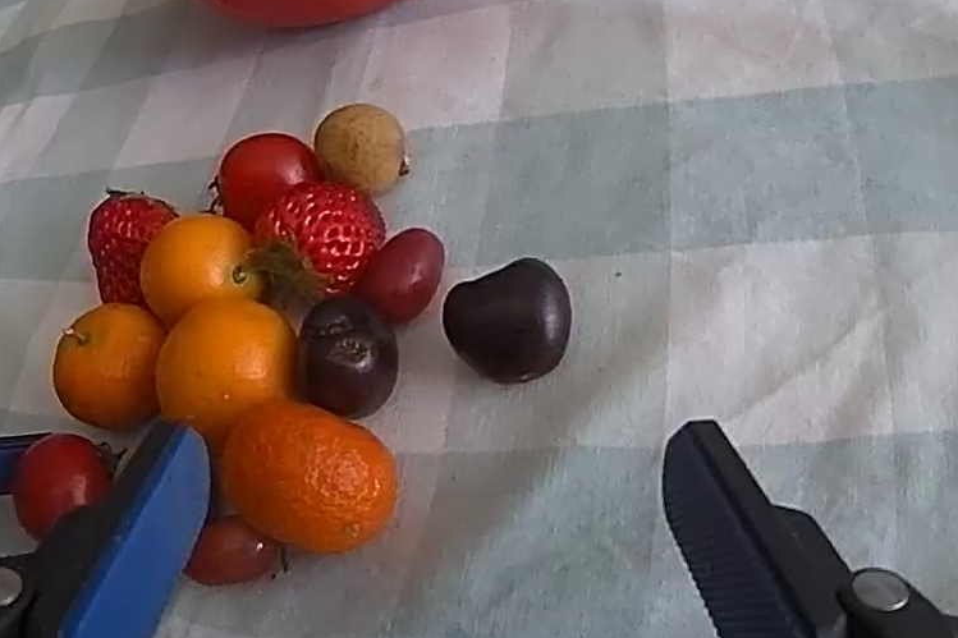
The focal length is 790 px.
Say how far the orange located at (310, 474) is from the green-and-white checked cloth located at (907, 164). approximately 16.9 cm
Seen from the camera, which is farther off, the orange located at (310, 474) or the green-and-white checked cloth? the green-and-white checked cloth
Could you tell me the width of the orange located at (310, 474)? approximately 3.9 cm
